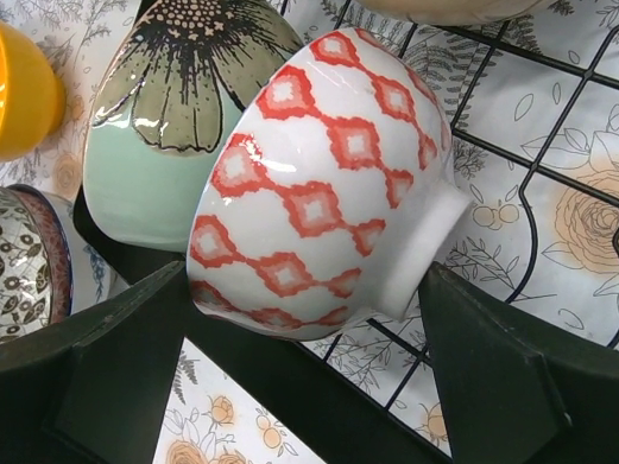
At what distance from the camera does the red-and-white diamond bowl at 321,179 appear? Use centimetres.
~11.8 centimetres

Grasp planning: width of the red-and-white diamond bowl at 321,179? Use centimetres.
~6.7 centimetres

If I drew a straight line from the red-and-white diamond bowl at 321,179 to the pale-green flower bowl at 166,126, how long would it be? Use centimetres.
~6.0 centimetres

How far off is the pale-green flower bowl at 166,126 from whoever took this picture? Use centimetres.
~14.7 centimetres

